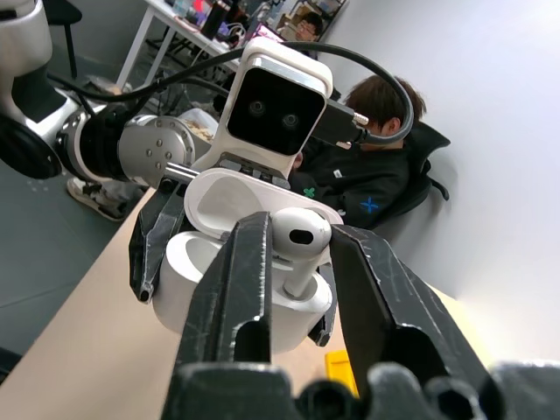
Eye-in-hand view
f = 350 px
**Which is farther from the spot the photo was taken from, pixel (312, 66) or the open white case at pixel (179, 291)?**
Pixel (312, 66) is the more distant one.

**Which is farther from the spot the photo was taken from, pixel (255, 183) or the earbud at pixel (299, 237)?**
Pixel (255, 183) is the more distant one.

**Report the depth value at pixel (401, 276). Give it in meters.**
Looks like 0.070 m.

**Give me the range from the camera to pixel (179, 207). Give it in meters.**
I'd say 0.139 m.

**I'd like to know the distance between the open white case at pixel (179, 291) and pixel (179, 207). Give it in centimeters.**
~5.1 cm

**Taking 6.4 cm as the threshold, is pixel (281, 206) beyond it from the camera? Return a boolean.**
True

